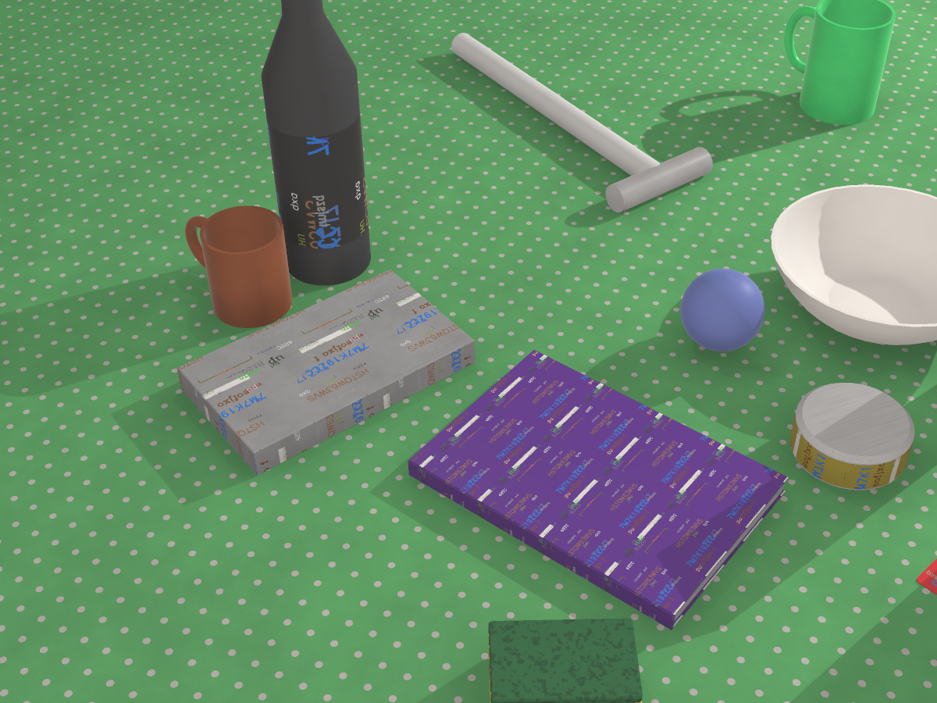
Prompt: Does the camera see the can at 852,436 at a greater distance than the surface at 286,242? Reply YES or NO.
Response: NO

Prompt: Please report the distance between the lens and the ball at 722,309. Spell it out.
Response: one hundred two centimetres

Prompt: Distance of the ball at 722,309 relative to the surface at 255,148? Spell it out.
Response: fifty-three centimetres

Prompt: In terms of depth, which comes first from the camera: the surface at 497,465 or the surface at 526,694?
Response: the surface at 526,694

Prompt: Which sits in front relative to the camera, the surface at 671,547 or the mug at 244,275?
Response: the surface at 671,547

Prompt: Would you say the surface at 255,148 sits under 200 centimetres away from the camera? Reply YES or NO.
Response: YES

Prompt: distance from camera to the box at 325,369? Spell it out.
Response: one hundred one centimetres

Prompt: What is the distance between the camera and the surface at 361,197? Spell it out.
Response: one hundred ten centimetres

